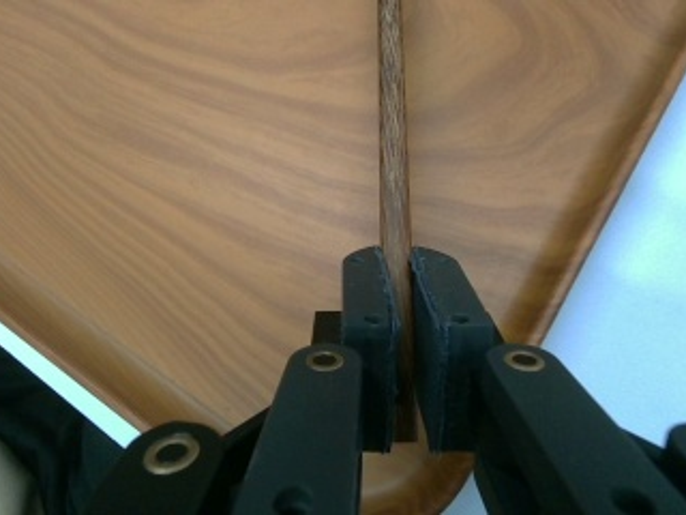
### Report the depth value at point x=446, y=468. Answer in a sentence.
The camera is 4.1 inches from point x=446, y=468.

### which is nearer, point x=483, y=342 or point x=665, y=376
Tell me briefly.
Looks like point x=483, y=342.

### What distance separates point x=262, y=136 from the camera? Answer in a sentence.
The depth is 5.5 inches.

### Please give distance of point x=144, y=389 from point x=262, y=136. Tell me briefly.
Estimated: 3.2 inches.

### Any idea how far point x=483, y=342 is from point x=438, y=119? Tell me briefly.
Approximately 3.0 inches.

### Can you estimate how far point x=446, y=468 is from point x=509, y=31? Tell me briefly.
Best guess: 4.7 inches.

